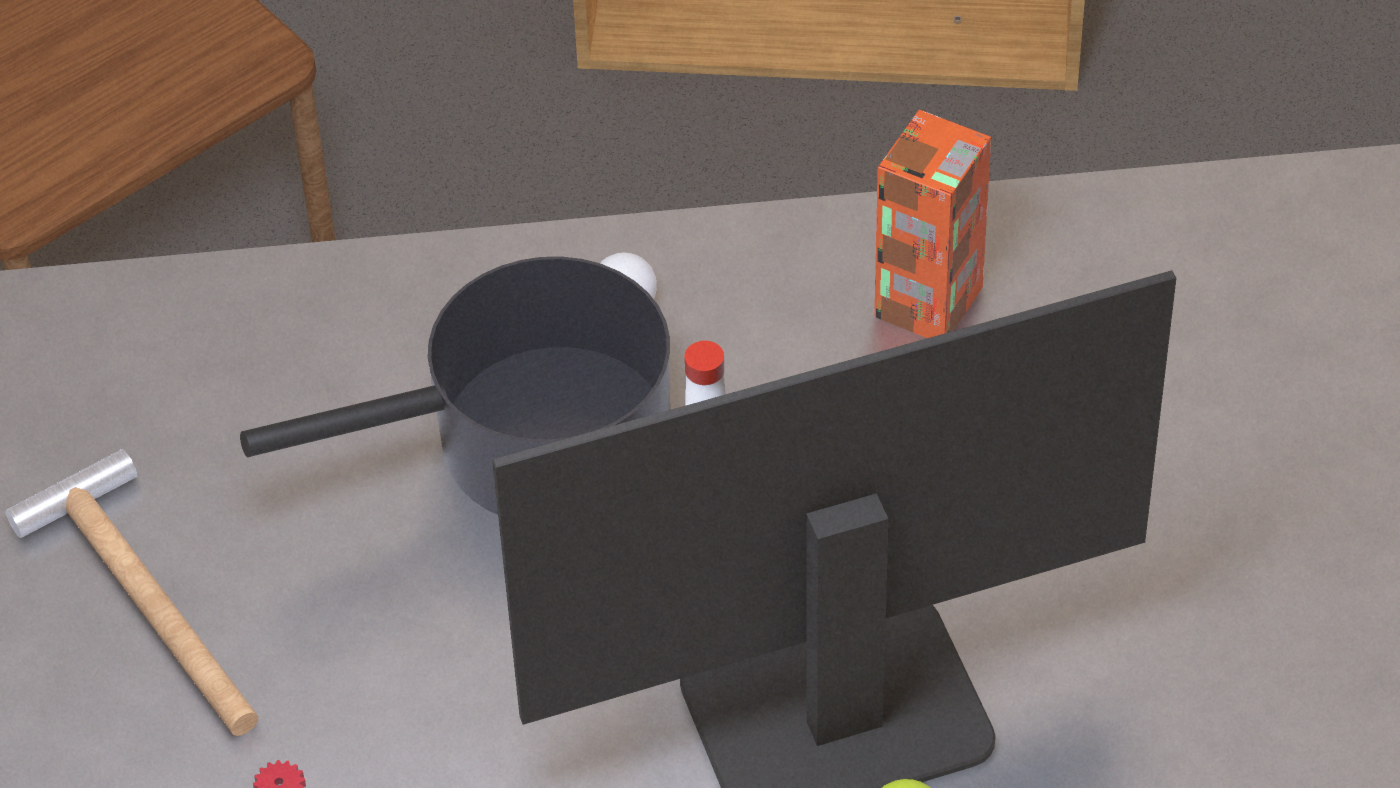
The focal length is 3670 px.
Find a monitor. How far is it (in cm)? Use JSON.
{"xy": [834, 537], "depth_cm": 268.9}
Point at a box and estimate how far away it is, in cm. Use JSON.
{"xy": [931, 225], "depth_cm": 305.6}
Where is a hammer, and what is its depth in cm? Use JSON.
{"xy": [133, 576], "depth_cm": 299.4}
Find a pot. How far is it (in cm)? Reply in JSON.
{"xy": [519, 369], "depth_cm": 315.2}
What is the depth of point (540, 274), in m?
3.097
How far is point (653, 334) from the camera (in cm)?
307.9
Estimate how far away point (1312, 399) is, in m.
3.117
